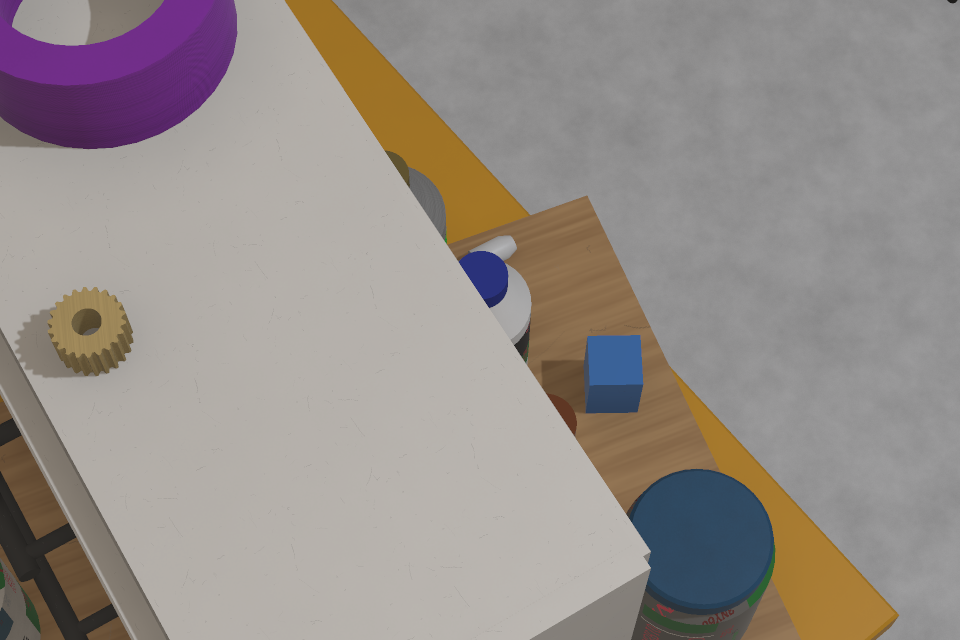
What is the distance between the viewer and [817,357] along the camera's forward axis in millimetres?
2126

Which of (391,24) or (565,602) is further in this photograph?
(391,24)

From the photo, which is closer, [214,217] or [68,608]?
[214,217]

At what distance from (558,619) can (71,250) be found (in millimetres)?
240

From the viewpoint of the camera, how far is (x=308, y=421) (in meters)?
0.716

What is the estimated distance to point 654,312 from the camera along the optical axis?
84.59 inches

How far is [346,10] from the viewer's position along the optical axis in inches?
91.28

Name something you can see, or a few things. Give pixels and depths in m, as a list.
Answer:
- jar (702,556): 0.997 m

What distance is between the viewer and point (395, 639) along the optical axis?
681mm

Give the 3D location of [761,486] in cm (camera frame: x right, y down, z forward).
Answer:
(16.7, 9.9, 113.2)

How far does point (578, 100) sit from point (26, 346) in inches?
62.51

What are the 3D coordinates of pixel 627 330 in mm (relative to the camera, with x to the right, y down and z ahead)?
(91, 6, 1174)

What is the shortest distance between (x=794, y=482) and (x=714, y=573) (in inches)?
43.03

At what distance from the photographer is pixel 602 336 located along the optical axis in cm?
112.4

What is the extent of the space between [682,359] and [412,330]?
1416 millimetres

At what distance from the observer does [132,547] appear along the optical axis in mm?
695

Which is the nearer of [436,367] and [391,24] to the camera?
[436,367]

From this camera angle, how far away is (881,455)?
2077 mm
